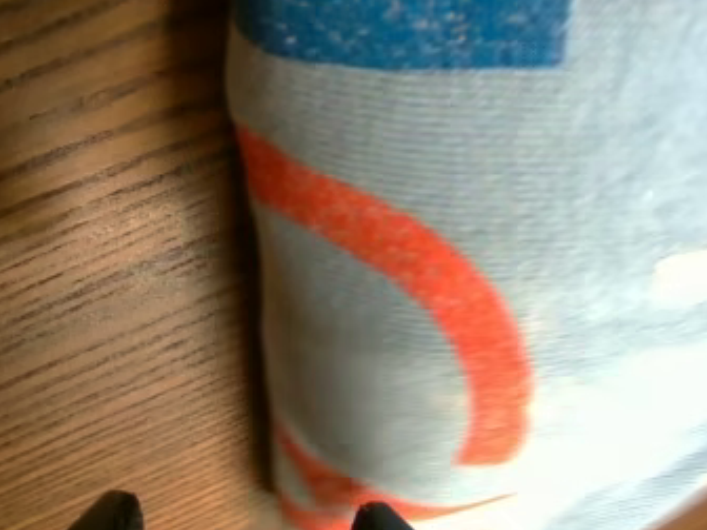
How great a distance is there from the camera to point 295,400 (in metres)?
0.134

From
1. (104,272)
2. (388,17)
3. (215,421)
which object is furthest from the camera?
(215,421)

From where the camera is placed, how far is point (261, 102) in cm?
9.4

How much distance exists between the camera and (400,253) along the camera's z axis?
0.108 meters

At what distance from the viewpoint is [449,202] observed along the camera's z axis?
10.3 cm

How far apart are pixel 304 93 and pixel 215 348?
61mm

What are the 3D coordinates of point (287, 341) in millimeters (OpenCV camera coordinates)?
(-12, 14, 125)

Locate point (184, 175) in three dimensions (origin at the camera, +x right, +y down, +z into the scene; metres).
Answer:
(-0.027, -0.014, 0.107)

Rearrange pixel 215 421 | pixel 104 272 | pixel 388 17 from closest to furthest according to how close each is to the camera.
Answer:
1. pixel 388 17
2. pixel 104 272
3. pixel 215 421

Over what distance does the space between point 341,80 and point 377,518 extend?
55mm

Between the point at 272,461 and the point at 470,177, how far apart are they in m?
0.092

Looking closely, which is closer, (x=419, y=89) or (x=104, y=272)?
(x=419, y=89)

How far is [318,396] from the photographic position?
0.130m

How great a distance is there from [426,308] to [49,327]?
2.54 inches

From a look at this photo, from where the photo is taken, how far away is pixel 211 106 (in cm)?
10.2

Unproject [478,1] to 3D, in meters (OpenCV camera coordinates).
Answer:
(0.015, -0.032, 0.086)

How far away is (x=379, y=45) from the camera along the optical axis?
3.39 inches

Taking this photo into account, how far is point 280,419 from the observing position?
14.0cm

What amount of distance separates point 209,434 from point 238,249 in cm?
4.9

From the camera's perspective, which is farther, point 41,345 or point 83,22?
point 41,345

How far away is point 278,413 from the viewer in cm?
14.0

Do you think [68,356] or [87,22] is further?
[68,356]

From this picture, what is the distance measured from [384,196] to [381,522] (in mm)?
45
